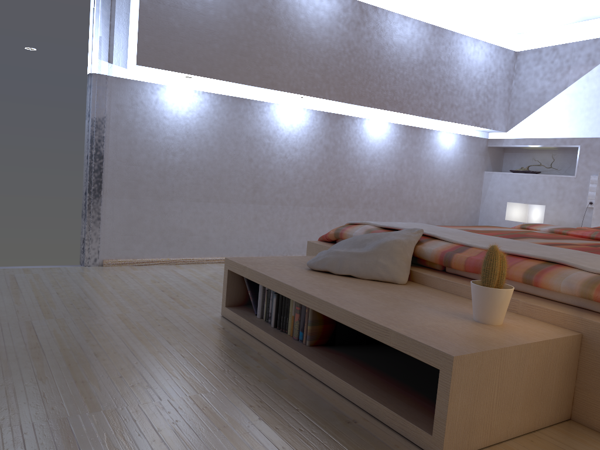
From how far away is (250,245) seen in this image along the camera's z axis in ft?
14.0

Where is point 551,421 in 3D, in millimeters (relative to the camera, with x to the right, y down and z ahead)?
(835, 654, 1728)

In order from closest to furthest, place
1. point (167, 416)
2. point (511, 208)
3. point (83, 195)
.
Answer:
point (167, 416)
point (83, 195)
point (511, 208)

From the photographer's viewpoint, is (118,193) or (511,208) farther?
(511,208)

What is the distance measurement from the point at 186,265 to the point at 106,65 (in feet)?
4.96

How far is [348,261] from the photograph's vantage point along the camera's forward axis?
242 cm

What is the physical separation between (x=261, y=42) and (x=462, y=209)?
9.62ft

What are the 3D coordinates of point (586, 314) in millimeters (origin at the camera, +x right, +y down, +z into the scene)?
(1005, 313, 1821)

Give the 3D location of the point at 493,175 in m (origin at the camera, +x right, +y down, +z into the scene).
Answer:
(2.09, -0.54, 5.62)

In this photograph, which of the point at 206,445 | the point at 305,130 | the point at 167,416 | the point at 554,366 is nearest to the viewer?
the point at 206,445

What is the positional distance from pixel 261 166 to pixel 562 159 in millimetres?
3174

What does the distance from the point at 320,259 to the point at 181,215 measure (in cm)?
176

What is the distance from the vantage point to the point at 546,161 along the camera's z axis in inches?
214

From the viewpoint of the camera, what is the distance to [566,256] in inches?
86.5

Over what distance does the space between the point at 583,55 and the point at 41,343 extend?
5009 millimetres

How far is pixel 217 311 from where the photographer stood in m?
2.76

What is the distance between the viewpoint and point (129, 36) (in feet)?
11.6

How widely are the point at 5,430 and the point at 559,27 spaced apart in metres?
5.48

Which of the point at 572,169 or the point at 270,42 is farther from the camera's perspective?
the point at 572,169

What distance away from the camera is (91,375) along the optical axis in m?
1.83

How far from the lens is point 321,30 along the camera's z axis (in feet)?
13.5

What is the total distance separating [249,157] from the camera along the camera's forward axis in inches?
164

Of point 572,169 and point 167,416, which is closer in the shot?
point 167,416
